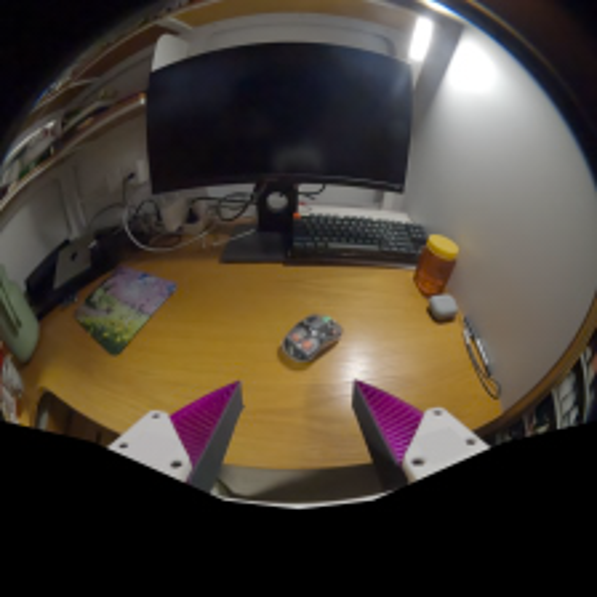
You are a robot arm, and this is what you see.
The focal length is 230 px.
The mouse at (313, 337) has a width of 5.8 cm.
When the mouse at (313, 337) and the keyboard at (315, 238) are compared by distance to the camera, the closer is the mouse.
The mouse at (313, 337) and the cylindrical container at (435, 265) sit about 30.2 cm from each other.
